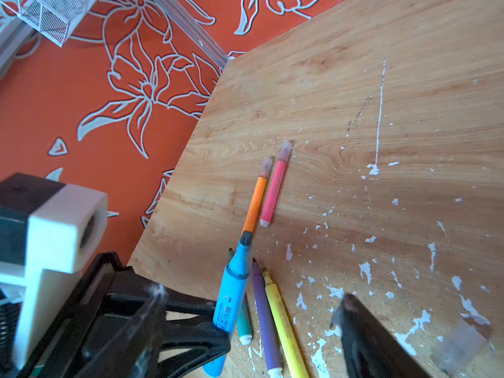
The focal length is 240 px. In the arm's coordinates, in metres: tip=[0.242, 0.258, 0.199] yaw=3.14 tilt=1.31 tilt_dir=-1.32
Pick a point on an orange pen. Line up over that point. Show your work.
Orange pen: pixel (251, 216)
Going straight down, the gripper lands at: (404, 355)
Gap right in the picture ~ -0.148 m
Gap up in the picture ~ 0.176 m
Picture right, in the arm's axes = (cos(yaw), sin(yaw)) = (cos(3.14), sin(3.14)) = (-1.000, 0.002)
Picture up, in the arm's axes = (-sin(yaw), cos(yaw)) = (-0.002, -1.000)
Move = gap right * picture right + gap up * picture up = -0.148 * (-1.000, 0.002) + 0.176 * (-0.002, -1.000) = (0.148, -0.176) m
Goal = tip + move = (0.242, 0.258) + (0.148, -0.176) = (0.390, 0.082) m
Length of the move = sqrt(0.148**2 + (-0.176)**2) = 0.230 m
Lined up before the move (within 0.02 m)? 0.230 >= 0.02, so no
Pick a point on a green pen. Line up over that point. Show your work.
Green pen: pixel (242, 332)
Going straight down, the gripper lands at: (404, 355)
Gap right in the picture ~ -0.166 m
Gap up in the picture ~ 0.034 m
Picture right, in the arm's axes = (cos(yaw), sin(yaw)) = (cos(3.14), sin(3.14)) = (-1.000, 0.002)
Picture up, in the arm's axes = (-sin(yaw), cos(yaw)) = (-0.002, -1.000)
Move = gap right * picture right + gap up * picture up = -0.166 * (-1.000, 0.002) + 0.034 * (-0.002, -1.000) = (0.166, -0.034) m
Goal = tip + move = (0.242, 0.258) + (0.166, -0.034) = (0.408, 0.224) m
Length of the move = sqrt(0.166**2 + (-0.034)**2) = 0.169 m
Lined up before the move (within 0.02 m)? 0.169 >= 0.02, so no
